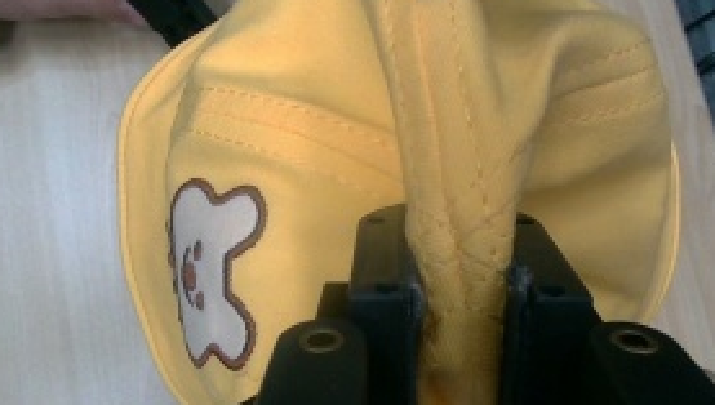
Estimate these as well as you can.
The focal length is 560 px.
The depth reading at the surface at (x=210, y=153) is 13 centimeters.
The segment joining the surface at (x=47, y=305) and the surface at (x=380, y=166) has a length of 33 centimeters.
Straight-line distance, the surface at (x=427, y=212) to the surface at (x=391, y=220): 2 centimeters.
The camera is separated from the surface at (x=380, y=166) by 12 centimeters.
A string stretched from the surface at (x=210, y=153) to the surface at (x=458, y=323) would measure 7 centimeters.
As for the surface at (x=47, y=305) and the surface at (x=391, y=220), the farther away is the surface at (x=47, y=305).
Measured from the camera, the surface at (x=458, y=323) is 9 centimeters away.
